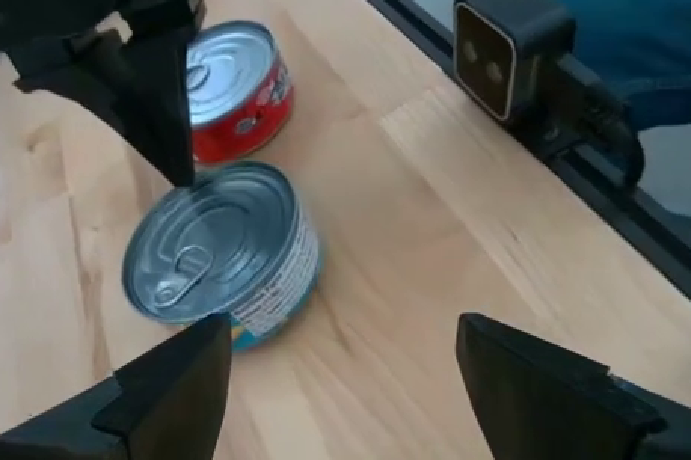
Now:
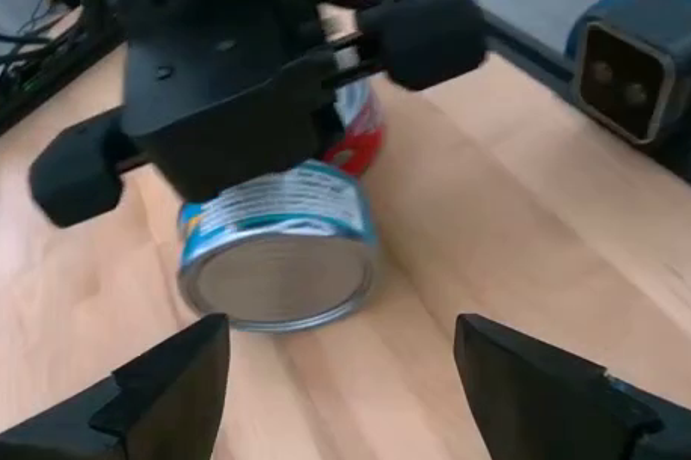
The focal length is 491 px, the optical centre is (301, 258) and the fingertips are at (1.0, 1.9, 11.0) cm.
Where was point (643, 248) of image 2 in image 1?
[491, 211]
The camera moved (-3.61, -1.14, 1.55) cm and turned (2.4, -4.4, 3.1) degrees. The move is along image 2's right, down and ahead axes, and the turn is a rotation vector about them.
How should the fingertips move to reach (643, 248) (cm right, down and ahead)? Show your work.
Same point in image 1: (491, 211)
Lens distortion: small
Without the rotation = (491, 211) rotated by (-2.4, 4.4, -3.1) degrees = (533, 219)
Shift in x = 533 − 643 = -110 px
Pixels from centre = 533 − 301 = 232 px
Depth = (focal length × move right − pixels from centre × move ahead) / shift = (491 × (-3.61) − 232 × 1.55) / (-110) = (-1772.51 − 359.6) / (-110) = -2132.11 / (-110) = 19.4 cm
Right of the camera ≈ 13.7 cm
Down from the camera ≈ -0.4 cm
Offset = (right, down, depth) − fingertips = (13.7, -0.4, 19.4) − (1.0, 1.9, 11.0) = (12.7, -2.3, 8.4) cm
Between the fingers? no
